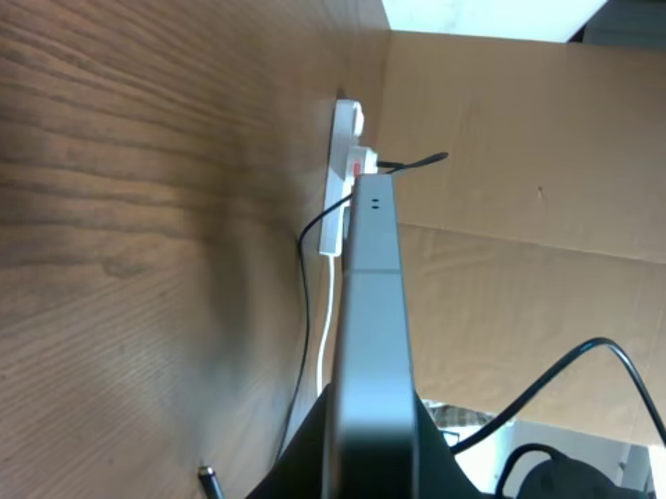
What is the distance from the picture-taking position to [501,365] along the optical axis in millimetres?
1028

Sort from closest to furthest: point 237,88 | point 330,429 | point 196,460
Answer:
point 330,429
point 237,88
point 196,460

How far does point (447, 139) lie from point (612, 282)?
0.477 metres

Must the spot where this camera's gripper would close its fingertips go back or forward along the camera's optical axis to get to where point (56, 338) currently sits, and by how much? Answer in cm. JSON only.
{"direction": "forward", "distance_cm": 9.2}

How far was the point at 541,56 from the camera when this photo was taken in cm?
90.7

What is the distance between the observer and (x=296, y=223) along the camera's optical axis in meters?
0.495

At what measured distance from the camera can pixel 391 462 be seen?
0.203ft

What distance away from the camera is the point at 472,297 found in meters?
1.023

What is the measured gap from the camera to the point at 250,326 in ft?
1.335

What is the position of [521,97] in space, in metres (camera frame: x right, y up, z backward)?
(0.400, 0.323, -0.929)

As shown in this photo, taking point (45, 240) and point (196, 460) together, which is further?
point (196, 460)

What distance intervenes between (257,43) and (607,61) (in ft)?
2.804

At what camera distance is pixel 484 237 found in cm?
99.4

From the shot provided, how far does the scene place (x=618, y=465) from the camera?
3.860m

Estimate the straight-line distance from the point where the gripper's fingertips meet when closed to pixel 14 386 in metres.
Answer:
0.145

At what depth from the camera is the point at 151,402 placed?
0.873 ft

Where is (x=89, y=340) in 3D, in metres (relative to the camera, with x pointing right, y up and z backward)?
(-0.107, -0.040, -0.206)

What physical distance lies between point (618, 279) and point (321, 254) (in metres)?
0.706

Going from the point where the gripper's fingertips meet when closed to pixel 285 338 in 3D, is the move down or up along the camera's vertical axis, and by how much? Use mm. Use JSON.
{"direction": "down", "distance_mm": 69}

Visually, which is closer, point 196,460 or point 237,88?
point 237,88

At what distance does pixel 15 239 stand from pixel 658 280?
110.5 cm

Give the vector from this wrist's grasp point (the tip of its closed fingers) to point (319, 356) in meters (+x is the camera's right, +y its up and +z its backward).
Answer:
(-0.025, -0.133, -0.610)

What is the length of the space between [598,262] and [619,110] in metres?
0.321

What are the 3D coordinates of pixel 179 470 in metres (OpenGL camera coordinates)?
(-0.104, -0.152, -0.314)

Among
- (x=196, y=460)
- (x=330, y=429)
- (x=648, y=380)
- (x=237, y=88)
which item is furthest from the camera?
(x=648, y=380)

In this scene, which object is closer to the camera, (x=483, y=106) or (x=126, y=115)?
(x=126, y=115)

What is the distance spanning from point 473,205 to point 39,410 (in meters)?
0.927
